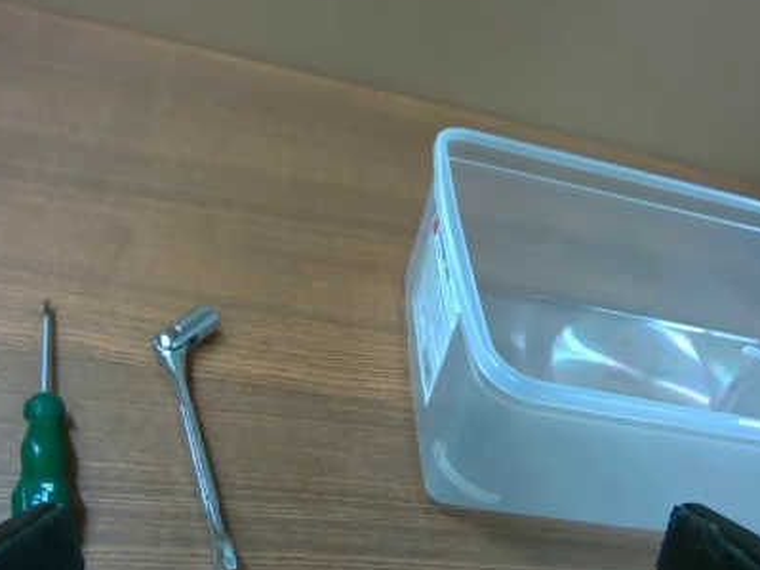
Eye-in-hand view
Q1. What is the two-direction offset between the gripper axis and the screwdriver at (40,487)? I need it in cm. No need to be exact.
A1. 12 cm to the left / 8 cm down.

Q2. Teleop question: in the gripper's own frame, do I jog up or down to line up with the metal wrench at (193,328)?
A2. Down.

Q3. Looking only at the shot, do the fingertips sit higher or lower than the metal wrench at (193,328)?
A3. Lower.

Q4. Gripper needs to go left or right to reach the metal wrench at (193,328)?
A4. Left.

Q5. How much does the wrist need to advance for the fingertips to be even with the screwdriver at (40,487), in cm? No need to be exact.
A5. About 10 cm.

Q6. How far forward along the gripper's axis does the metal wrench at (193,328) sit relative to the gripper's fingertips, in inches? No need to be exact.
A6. About 8 in.

